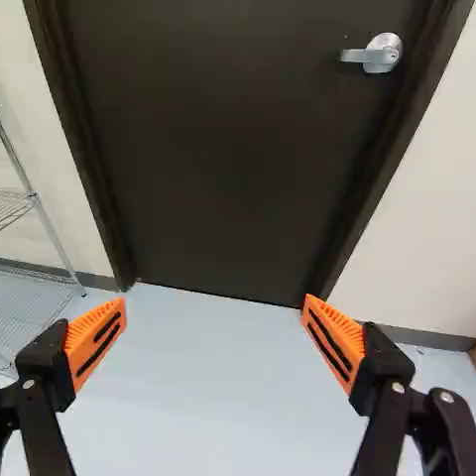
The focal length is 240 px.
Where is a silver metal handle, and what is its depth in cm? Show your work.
Pixel: (382, 54)
Edges: (368, 45), (380, 72)
Size in the image = √((380 − 368)² + (72 − 45)²) = 30 px
Physical size ≈ 6.3 cm
Depth = focal length × physical size ÷ size in the image = 240 × 6.3 ÷ 30 = 50.4 cm
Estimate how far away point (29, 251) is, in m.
1.148
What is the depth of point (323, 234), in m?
0.815
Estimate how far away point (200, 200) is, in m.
0.832
